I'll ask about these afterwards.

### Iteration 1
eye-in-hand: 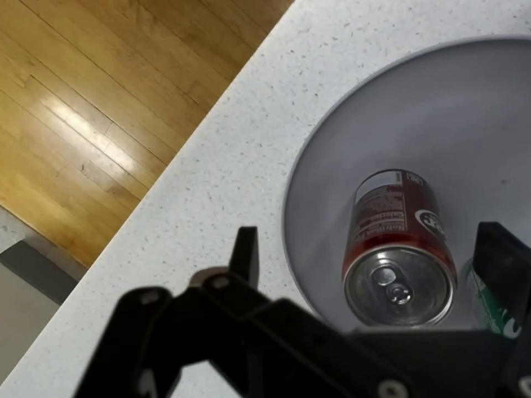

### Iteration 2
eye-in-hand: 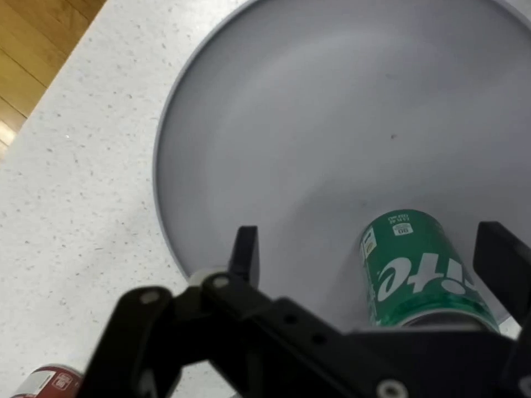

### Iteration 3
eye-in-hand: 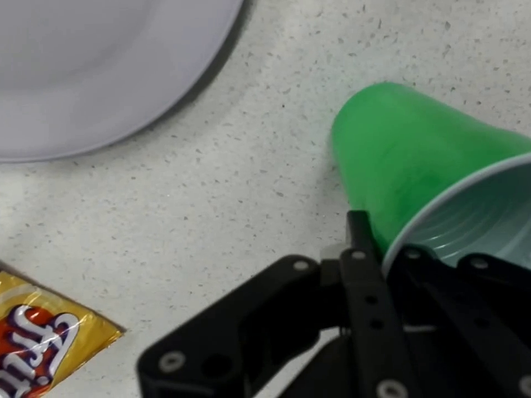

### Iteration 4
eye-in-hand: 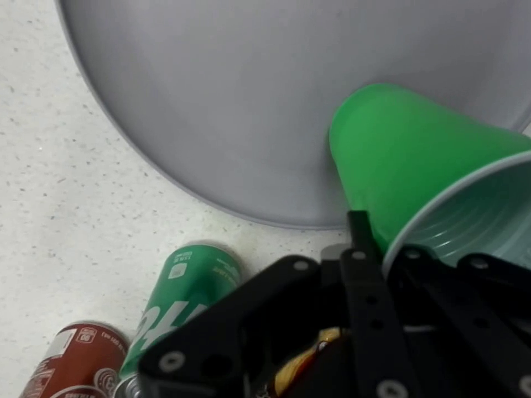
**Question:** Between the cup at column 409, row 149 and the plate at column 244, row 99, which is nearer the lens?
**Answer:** the cup

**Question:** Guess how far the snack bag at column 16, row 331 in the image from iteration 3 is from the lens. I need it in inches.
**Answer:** 11.1 inches

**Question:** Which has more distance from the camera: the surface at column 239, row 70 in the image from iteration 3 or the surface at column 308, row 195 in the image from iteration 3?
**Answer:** the surface at column 308, row 195 in the image from iteration 3

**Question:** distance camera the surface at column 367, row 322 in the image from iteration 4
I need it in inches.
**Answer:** 3.4 inches

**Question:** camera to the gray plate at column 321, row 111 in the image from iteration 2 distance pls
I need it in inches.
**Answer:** 9.7 inches

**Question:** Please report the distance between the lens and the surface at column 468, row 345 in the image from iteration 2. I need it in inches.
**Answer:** 3.4 inches

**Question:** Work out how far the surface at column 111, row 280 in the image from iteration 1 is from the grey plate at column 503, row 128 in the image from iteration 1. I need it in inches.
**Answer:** 13.6 inches

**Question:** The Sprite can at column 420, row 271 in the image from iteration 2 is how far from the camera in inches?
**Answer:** 7.5 inches

